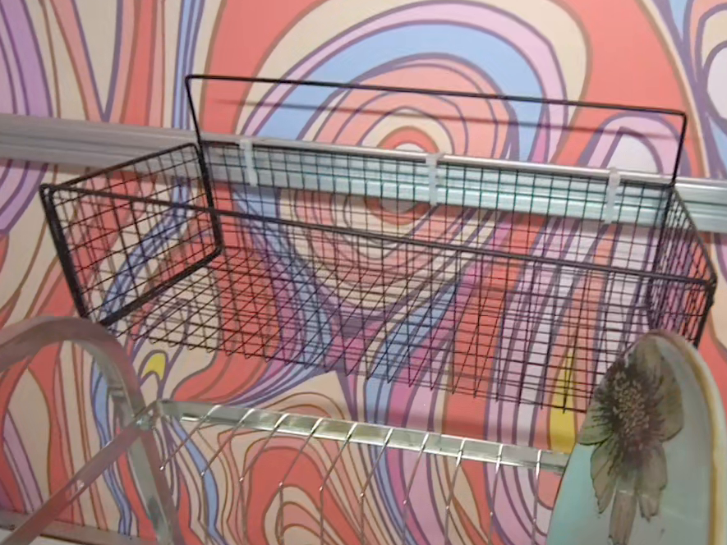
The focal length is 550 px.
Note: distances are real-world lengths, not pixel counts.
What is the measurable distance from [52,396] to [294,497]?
305mm

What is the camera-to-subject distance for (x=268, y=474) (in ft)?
2.117

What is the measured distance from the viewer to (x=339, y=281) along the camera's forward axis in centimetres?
53.8

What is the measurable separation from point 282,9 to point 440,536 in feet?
1.636

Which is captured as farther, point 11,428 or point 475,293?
point 11,428

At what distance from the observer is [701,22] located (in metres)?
0.369

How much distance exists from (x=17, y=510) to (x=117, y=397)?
594 millimetres

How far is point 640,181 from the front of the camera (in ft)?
1.200

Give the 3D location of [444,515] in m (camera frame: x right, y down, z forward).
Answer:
(0.090, 0.253, 0.577)

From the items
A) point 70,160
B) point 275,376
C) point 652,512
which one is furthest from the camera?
point 275,376

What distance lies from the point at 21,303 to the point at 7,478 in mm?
268

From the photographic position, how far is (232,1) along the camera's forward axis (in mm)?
493

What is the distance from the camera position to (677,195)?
0.337 meters

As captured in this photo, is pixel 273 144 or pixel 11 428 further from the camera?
pixel 11 428

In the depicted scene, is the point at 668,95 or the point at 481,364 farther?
the point at 481,364

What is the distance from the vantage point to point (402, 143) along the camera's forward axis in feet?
1.562

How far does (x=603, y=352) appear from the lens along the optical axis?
0.460m

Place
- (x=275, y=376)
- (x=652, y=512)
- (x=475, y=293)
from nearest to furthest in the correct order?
(x=652, y=512), (x=475, y=293), (x=275, y=376)

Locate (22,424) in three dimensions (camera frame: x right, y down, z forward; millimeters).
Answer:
(-404, 183, 753)

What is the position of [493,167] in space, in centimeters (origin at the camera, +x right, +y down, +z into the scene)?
(9.7, -6.9, 40.4)

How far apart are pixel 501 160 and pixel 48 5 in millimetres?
394

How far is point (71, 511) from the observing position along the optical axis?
0.777 m

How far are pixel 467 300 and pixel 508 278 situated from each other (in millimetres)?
43
